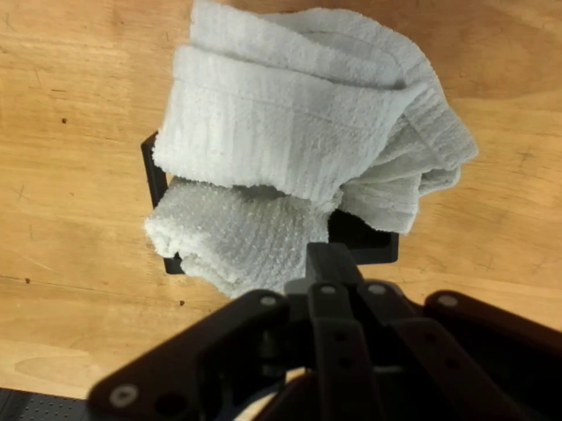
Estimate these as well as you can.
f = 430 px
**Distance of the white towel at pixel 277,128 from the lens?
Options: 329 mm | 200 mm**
200 mm

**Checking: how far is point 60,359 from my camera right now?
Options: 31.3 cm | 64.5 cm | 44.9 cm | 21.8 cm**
44.9 cm

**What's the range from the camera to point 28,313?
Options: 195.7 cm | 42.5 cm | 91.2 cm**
42.5 cm

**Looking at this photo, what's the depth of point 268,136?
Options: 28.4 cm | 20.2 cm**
20.2 cm

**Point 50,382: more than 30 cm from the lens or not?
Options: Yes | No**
Yes

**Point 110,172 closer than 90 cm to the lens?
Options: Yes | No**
Yes

